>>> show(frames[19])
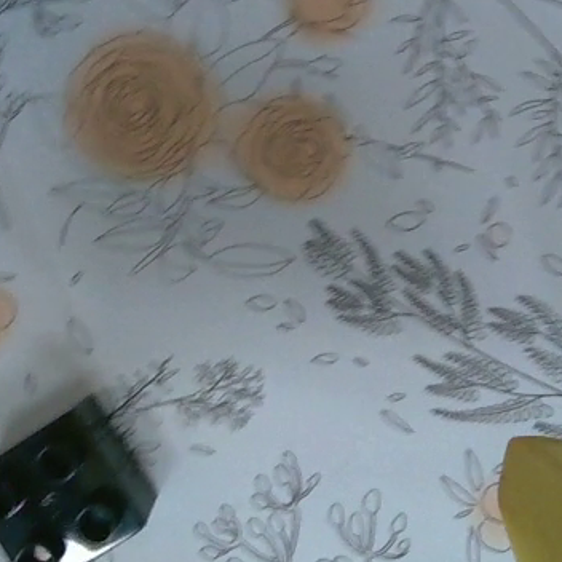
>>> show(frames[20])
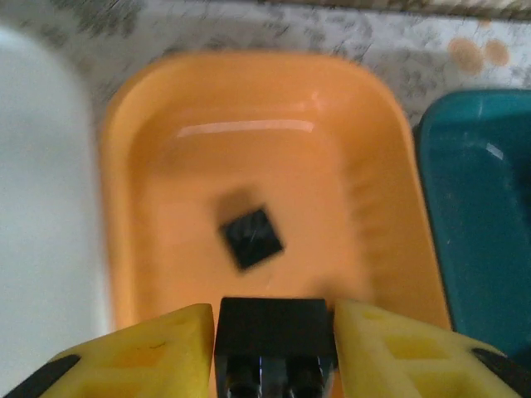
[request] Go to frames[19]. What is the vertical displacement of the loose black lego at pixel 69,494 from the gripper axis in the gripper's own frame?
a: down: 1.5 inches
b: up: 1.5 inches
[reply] a
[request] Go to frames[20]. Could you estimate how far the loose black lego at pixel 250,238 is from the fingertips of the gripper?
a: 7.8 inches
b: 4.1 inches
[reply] b
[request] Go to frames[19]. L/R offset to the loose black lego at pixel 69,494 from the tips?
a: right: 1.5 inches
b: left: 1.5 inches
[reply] b
